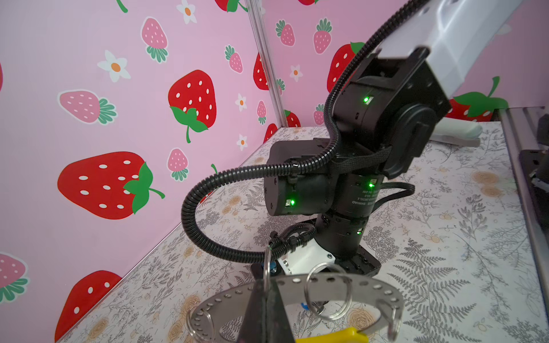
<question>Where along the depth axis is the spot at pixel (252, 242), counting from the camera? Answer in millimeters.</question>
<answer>~461 millimeters</answer>
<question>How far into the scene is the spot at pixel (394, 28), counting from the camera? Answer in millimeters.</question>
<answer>~183 millimeters</answer>
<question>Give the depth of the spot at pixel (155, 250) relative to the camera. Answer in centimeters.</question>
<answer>~55.1 centimeters</answer>
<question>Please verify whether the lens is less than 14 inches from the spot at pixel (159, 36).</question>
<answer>no</answer>
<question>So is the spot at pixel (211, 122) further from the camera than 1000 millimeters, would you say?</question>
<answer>no</answer>
